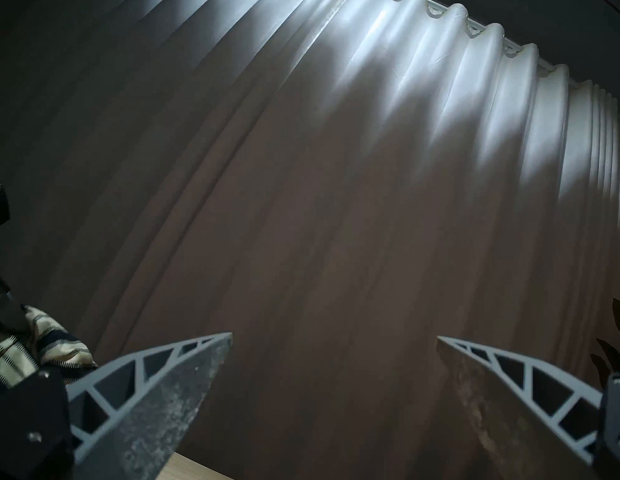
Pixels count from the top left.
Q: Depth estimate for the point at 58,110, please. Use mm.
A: 1132 mm.
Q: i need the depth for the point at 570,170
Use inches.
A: 47.8 in.
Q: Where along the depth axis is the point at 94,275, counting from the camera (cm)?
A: 98.8 cm.
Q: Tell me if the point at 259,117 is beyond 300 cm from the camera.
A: No.
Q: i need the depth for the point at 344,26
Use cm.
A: 134.8 cm.
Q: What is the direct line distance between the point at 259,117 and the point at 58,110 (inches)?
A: 33.9 in.
